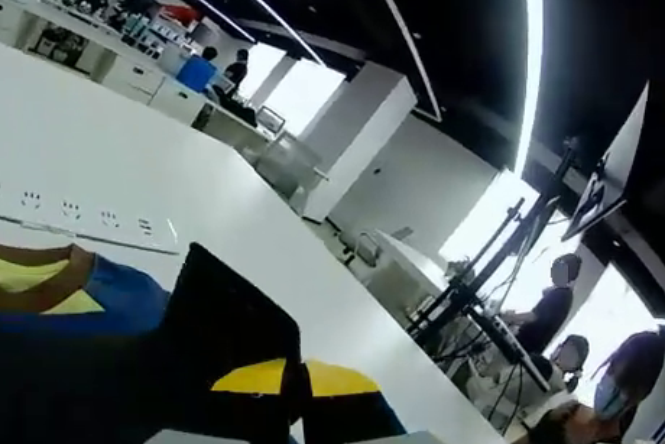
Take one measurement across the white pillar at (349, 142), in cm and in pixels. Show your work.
Physical span ~ 90.7 cm
Edge pixels: (321, 119), (370, 159)
Span in pixels = sqrt((370 - 321)**2 + (159 - 119)**2) = 63 px
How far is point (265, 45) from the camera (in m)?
5.537
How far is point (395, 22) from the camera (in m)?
2.698
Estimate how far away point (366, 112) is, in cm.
379.5
